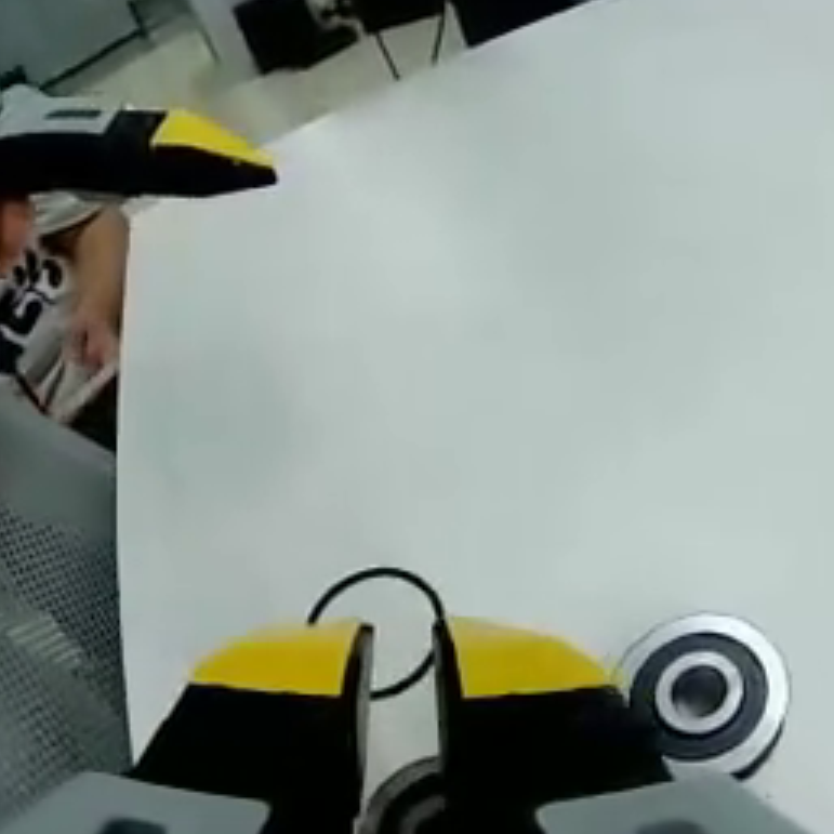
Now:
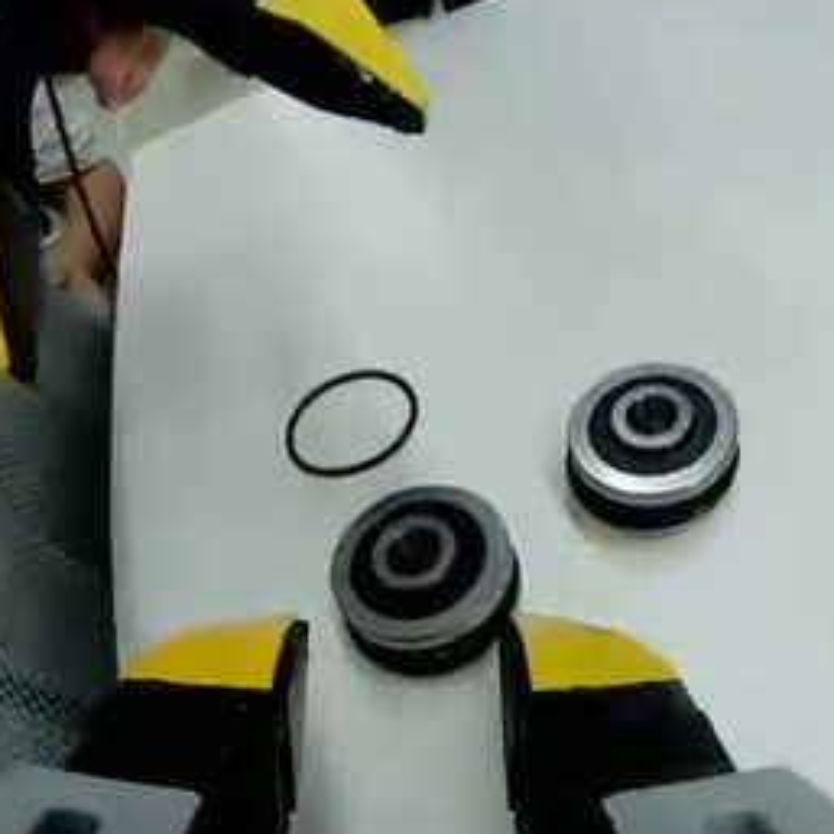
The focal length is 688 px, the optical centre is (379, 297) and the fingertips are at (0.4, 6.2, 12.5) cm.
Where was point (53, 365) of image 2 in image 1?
[30, 492]
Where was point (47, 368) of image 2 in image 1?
[21, 498]
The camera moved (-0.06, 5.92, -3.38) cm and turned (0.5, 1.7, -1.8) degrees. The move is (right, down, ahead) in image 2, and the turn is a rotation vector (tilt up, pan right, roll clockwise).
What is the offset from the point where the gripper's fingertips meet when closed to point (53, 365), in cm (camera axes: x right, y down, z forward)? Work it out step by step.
Same point in image 1: (30, 492)
Lens distortion: too large to triangulate
Depth ~ 27.9 cm
Right of the camera ~ -14.4 cm
Down from the camera ~ 3.0 cm
From the fingertips = (right, down, depth) - fingertips = (-14.4, 3.0, 27.9) - (0.4, 6.2, 12.5) = (-14.8, -3.2, 15.4) cm
Between the fingers? no
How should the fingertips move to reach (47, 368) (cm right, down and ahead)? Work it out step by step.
Same point in image 1: (21, 498)
Lens distortion: too large to triangulate
Depth ~ 27.4 cm
Right of the camera ~ -14.5 cm
Down from the camera ~ 3.1 cm
From the fingertips = (right, down, depth) - fingertips = (-14.5, 3.1, 27.4) - (0.4, 6.2, 12.5) = (-14.9, -3.1, 14.9) cm
Between the fingers? no
